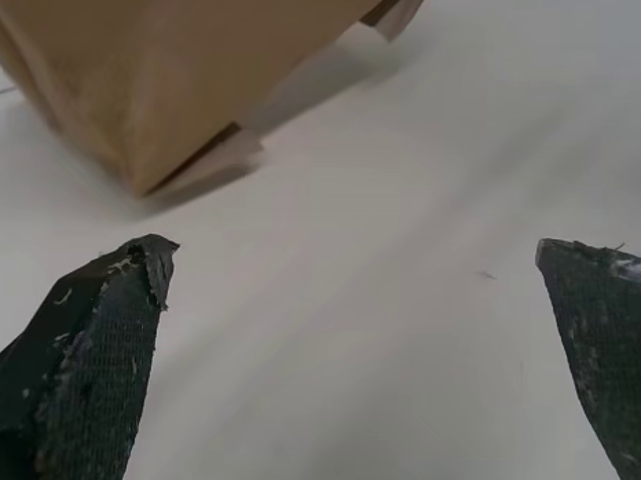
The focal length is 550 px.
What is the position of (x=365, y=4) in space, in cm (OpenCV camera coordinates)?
(2.1, -10.9, 24.4)

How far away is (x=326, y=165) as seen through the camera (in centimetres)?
25.7

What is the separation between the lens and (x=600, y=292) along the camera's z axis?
8.4cm

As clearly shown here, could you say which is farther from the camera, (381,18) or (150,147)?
(381,18)

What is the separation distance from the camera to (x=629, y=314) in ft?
0.252

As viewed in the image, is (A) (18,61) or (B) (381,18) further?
(B) (381,18)

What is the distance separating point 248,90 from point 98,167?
0.075 m

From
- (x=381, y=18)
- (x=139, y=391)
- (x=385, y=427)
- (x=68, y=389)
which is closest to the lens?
(x=68, y=389)

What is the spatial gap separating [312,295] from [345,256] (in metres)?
0.025

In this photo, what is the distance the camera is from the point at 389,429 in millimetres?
168

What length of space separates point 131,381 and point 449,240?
0.571 ft

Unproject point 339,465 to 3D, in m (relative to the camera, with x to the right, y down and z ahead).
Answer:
(0.005, 0.065, 0.159)

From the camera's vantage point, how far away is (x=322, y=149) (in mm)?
265

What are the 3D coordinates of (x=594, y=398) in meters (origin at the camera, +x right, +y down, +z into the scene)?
(0.043, 0.025, 0.086)

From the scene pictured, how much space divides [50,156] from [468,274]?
18.4cm

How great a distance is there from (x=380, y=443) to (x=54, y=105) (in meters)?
0.155

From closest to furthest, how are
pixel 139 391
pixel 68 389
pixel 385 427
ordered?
pixel 68 389
pixel 139 391
pixel 385 427

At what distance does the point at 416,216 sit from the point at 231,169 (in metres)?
0.085

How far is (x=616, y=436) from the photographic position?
0.266 ft

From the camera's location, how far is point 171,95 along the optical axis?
0.637 feet

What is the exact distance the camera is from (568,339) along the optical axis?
9.5 cm

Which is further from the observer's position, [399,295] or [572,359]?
[399,295]

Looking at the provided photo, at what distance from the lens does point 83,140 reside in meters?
0.190
